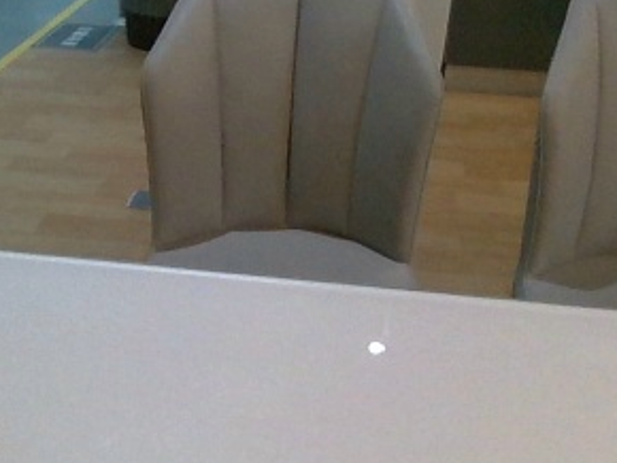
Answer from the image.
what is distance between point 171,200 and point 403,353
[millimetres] Approx. 797 mm
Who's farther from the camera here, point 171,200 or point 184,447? Point 171,200
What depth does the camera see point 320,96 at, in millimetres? Approx. 1444 mm
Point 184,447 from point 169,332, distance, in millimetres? Approx. 148 mm
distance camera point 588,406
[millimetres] Approx. 677 mm
